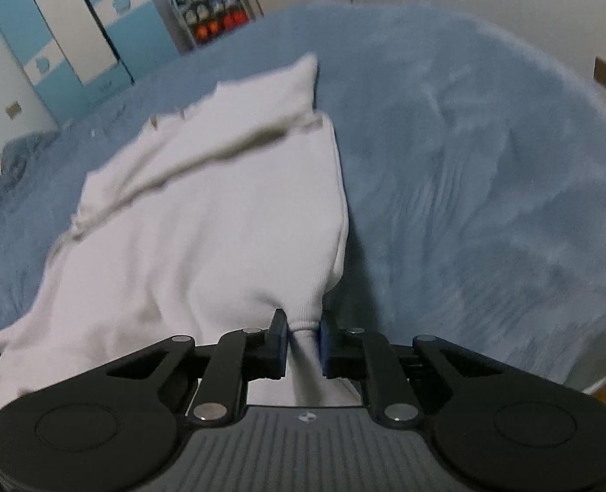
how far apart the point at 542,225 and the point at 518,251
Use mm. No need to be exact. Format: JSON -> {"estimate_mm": 33}
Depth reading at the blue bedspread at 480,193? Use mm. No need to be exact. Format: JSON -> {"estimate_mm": 246}
